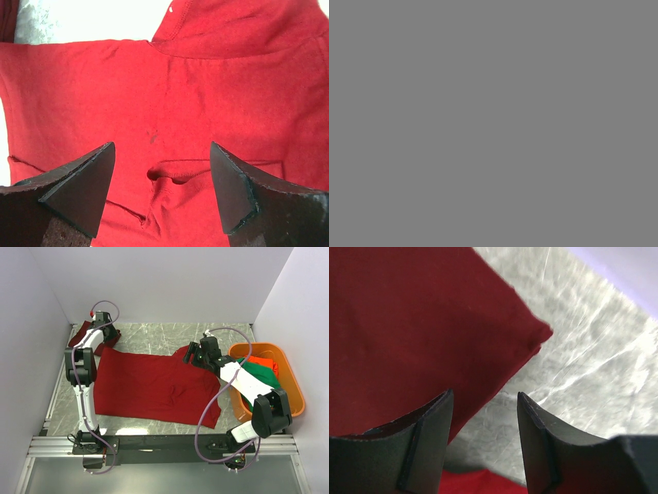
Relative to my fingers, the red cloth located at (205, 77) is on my right.
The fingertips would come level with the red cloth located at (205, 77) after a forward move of 131 mm.
